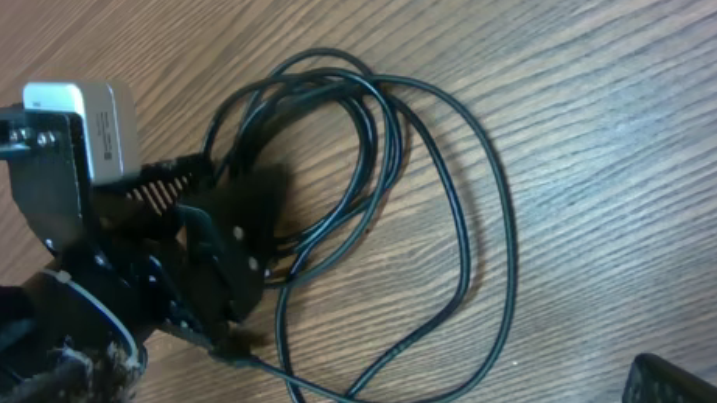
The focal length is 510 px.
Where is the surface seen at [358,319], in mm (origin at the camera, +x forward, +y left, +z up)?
(279, 0, -65)

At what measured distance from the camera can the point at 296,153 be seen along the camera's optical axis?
30.7 centimetres

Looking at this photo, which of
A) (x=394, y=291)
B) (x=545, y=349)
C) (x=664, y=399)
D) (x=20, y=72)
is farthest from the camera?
(x=20, y=72)

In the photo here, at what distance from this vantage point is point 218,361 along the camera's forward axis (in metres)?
0.326

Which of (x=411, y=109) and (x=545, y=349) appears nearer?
(x=545, y=349)

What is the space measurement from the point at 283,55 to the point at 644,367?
27.6cm

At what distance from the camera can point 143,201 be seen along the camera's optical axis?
0.807 feet

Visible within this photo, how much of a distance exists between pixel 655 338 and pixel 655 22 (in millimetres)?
138

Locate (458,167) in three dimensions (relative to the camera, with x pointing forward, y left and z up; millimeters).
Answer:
(257, -51, 18)

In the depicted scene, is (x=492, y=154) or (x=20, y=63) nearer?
(x=492, y=154)

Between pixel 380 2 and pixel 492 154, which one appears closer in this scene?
pixel 492 154

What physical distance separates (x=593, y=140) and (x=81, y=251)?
0.234m

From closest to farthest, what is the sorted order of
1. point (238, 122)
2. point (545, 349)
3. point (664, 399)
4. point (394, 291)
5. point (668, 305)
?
point (664, 399)
point (668, 305)
point (545, 349)
point (394, 291)
point (238, 122)

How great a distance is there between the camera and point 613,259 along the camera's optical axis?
21.9cm

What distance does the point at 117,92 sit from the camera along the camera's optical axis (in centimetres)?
21.6

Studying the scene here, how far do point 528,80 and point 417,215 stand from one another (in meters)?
0.088

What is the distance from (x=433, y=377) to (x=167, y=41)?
294 mm

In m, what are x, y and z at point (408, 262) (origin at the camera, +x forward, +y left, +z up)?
(0.267, -0.027, -0.032)

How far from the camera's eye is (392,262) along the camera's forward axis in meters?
0.271

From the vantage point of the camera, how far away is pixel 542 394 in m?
0.230

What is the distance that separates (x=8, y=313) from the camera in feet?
0.656

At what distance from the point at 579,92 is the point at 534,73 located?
2.4cm

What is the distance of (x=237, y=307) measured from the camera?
0.256 m
